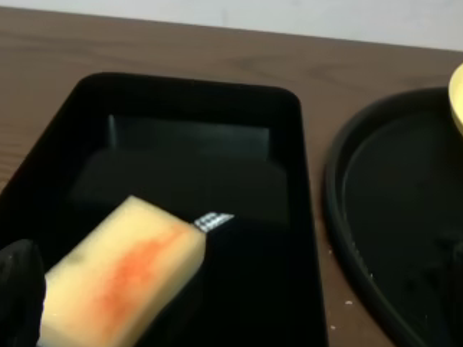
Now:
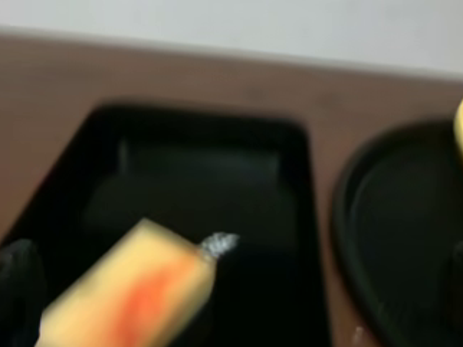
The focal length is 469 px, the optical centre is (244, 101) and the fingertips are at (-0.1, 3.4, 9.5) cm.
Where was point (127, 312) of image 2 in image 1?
[117, 284]
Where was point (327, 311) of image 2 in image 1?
[319, 281]
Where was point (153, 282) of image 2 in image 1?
[143, 254]
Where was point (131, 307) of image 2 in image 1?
[121, 279]
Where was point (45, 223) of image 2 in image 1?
[33, 199]
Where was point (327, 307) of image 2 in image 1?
[319, 277]
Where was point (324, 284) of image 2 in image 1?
[316, 253]
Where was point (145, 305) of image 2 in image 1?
[136, 277]
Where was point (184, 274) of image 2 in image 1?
[175, 244]
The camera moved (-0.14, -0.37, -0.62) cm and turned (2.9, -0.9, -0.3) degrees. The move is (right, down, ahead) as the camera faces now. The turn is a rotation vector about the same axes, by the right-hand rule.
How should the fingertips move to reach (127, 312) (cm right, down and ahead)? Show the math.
Match in image 1: (117, 284)
Lens distortion: small
Without the rotation = (117, 284) rotated by (-2.9, 0.9, 0.3) degrees = (121, 310)
Shift in x = 121 − 127 = -6 px, too small to triangulate
Estimated depth ≈ 24.3 cm
Right of the camera = (x − centre x) × depth ÷ focal length = (127 − 244) × 24.3 ÷ 469 = -6.1 cm
Down from the camera = (y − centre y) × depth ÷ focal length = (312 − 101) × 24.3 ÷ 469 = 10.9 cm
Offset = (right, down, depth) − fingertips = (-6.1, 10.9, 24.3) − (-0.1, 3.4, 9.5) = (-6.0, 7.5, 14.8) cm
Would closing now pinch that exact spot? no
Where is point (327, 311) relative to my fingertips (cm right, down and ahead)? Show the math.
Match in image 1: (319, 281)
Lens distortion: small
Without the rotation = (319, 281) rotated by (-2.9, 0.9, 0.3) degrees = (327, 310)
Shift in y = 310 − 311 = -1 px, too small to triangulate
Estimated depth ≈ 24.8 cm
Right of the camera = (x − centre x) × depth ÷ focal length = (327 − 244) × 24.8 ÷ 469 = 4.4 cm
Down from the camera = (y − centre y) × depth ÷ focal length = (311 − 101) × 24.8 ÷ 469 = 11.1 cm
Offset = (right, down, depth) − fingertips = (4.4, 11.1, 24.8) − (-0.1, 3.4, 9.5) = (4.5, 7.7, 15.3) cm
Would closing now pinch that exact spot? no
